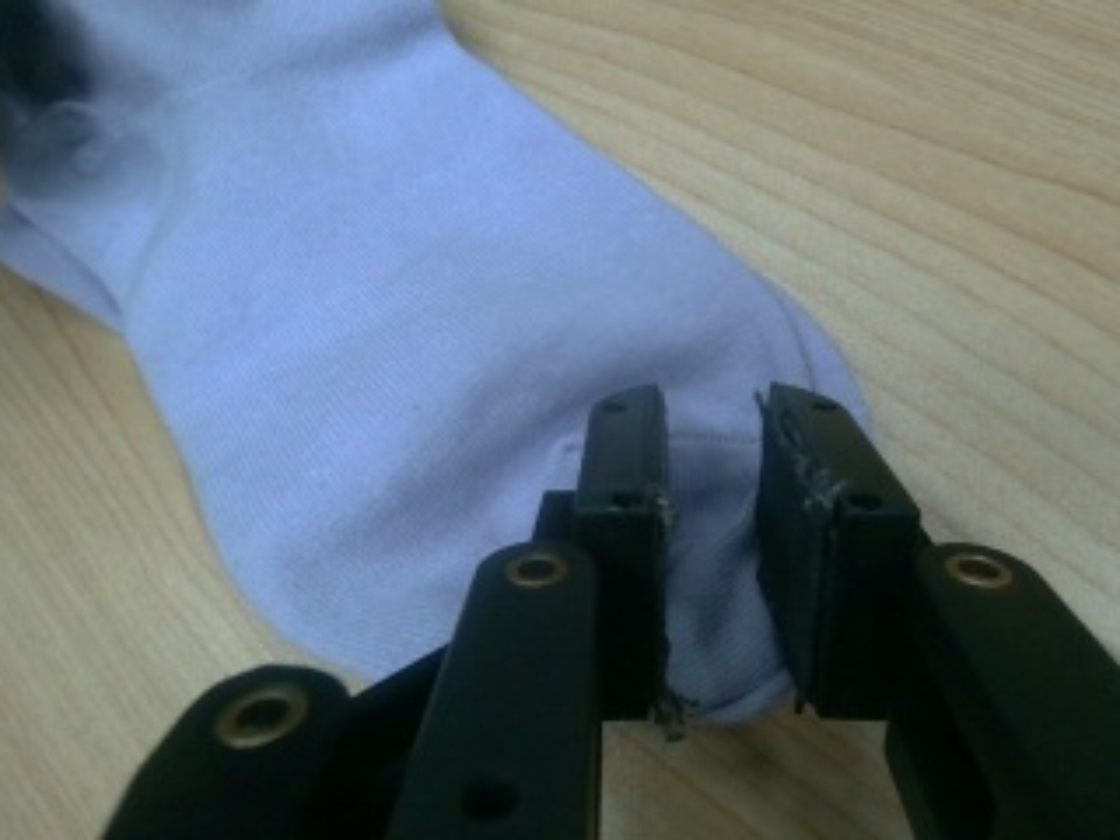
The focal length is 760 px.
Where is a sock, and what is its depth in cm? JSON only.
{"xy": [386, 274], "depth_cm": 12.1}
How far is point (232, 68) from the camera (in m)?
0.147
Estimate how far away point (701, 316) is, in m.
0.106
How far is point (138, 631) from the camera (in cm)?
11.9
